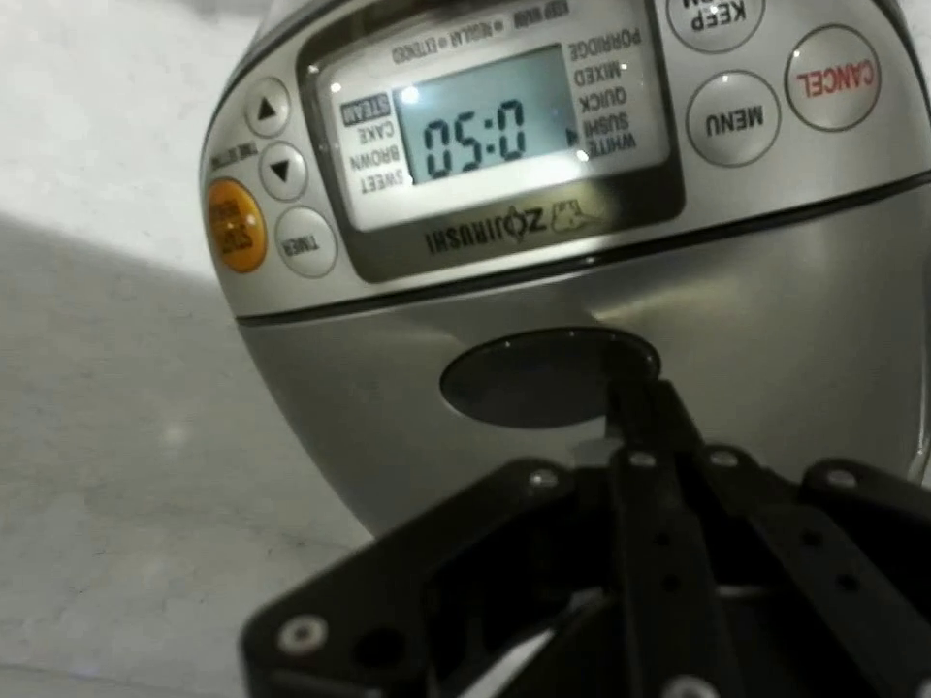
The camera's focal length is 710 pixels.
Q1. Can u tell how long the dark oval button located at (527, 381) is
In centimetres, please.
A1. 5.8 centimeters

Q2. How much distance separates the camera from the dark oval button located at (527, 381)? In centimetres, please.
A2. 18.9 centimeters

